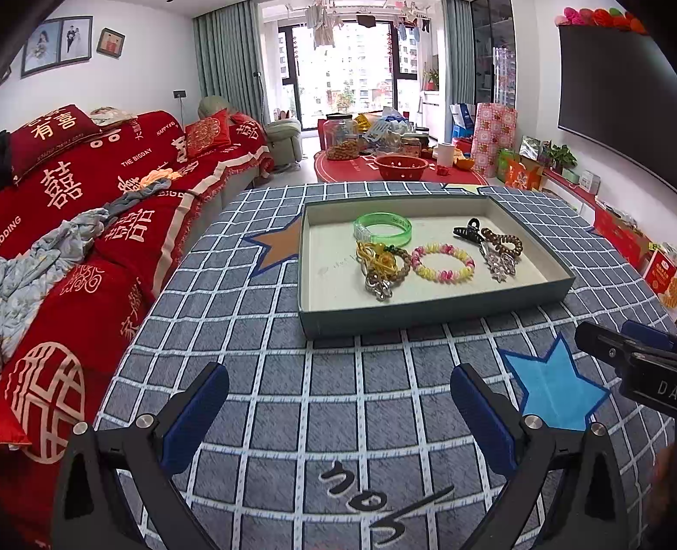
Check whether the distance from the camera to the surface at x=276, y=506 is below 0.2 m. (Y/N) Y
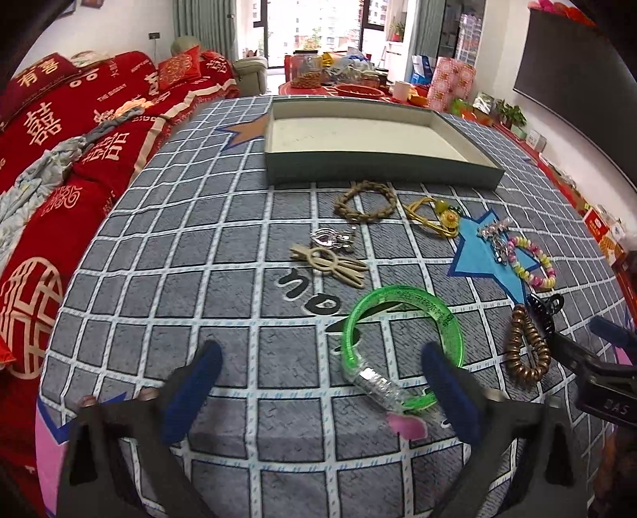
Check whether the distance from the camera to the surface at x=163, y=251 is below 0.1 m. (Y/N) N
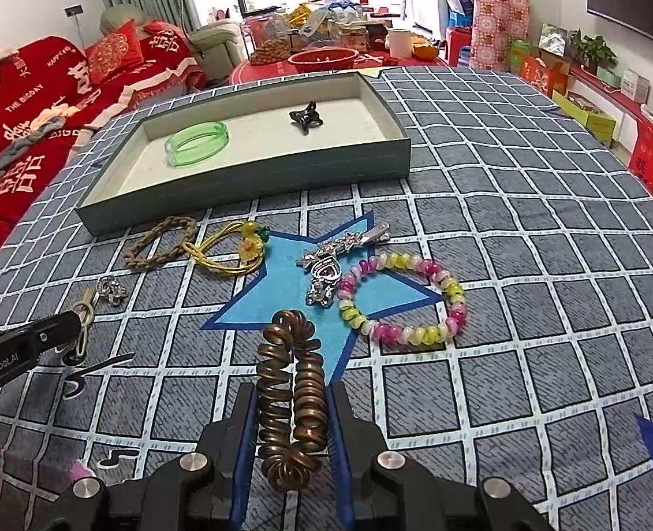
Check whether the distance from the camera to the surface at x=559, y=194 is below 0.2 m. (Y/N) N
